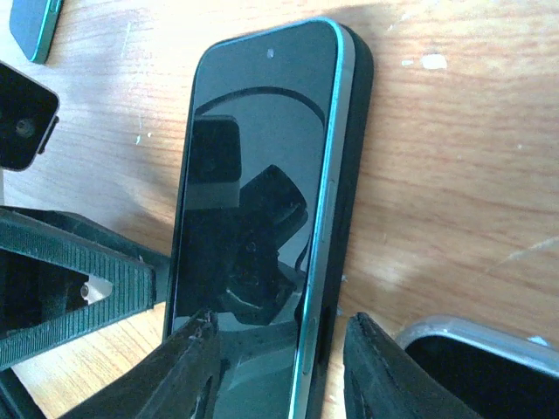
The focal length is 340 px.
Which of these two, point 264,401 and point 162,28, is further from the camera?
point 162,28

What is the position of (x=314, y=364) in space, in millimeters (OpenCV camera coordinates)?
(11, 49, 106)

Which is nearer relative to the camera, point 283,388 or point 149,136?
point 283,388

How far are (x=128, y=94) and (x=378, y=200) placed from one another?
153mm

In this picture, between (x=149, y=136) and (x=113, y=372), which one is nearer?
(x=149, y=136)

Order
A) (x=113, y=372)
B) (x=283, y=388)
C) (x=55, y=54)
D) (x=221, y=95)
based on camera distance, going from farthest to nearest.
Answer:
(x=55, y=54)
(x=113, y=372)
(x=221, y=95)
(x=283, y=388)

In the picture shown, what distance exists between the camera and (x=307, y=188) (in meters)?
0.106

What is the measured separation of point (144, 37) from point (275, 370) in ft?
0.573

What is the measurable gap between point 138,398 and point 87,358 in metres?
0.200

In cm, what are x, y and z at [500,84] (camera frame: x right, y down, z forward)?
(5.8, -3.2, 8.8)

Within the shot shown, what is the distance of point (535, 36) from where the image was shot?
0.277 feet

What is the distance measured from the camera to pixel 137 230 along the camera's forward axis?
183 millimetres

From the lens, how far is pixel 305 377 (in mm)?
106

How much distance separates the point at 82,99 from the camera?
0.219 m

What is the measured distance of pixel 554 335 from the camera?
0.082 m

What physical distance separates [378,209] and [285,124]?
0.041m

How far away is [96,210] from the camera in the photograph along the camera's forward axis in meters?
0.209

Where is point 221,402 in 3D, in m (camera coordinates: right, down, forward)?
(-0.021, 0.071, 0.124)

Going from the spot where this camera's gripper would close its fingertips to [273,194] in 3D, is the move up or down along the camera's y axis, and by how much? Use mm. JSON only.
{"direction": "up", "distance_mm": 37}

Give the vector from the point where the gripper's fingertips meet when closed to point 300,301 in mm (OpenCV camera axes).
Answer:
(5, -4, 9)

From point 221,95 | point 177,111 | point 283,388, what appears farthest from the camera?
point 177,111

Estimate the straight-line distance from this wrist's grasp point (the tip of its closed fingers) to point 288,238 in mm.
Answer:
27

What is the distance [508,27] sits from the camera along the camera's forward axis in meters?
0.087

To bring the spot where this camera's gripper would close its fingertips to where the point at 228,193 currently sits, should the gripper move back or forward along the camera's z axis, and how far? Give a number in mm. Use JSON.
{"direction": "forward", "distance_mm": 30}

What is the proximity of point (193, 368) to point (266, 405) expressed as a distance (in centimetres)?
4.9

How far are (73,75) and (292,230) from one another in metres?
0.207

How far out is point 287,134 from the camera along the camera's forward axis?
0.111 metres
